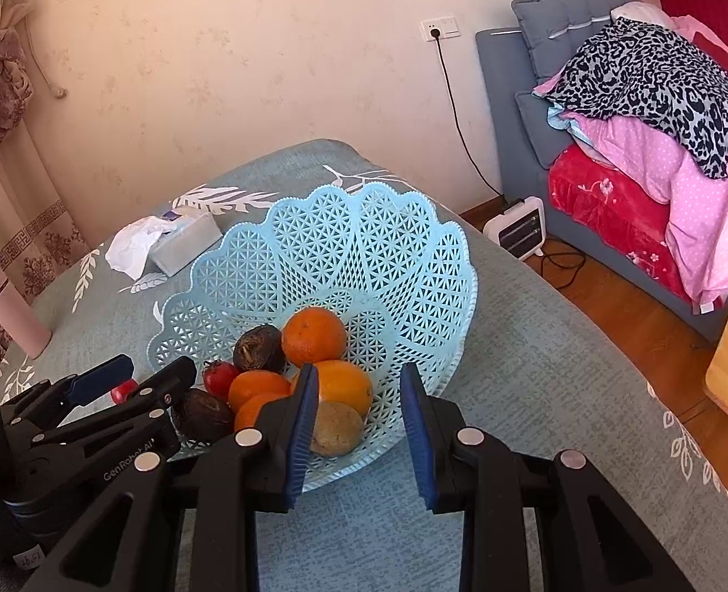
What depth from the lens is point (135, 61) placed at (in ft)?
2.356

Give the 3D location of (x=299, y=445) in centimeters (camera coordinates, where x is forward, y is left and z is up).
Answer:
(8.2, 1.7, -3.9)

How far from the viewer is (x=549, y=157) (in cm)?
114.9

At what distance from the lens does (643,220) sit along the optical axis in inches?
31.84

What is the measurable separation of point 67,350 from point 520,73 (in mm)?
1644

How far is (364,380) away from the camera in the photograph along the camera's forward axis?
6.84 inches

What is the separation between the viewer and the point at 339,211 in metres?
0.262

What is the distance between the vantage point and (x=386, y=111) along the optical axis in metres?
1.147

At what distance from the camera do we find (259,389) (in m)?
0.177

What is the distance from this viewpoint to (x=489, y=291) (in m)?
0.221

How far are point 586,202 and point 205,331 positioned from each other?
1.278m

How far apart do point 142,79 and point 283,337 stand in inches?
44.45

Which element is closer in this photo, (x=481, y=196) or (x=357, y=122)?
(x=357, y=122)

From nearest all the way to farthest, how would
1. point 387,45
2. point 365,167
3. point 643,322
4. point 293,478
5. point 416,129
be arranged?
1. point 293,478
2. point 365,167
3. point 643,322
4. point 387,45
5. point 416,129

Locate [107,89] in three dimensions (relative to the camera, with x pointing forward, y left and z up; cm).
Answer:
(72.3, 83.5, 67.2)

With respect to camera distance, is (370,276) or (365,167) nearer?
(370,276)

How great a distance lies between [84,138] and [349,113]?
96.0 centimetres
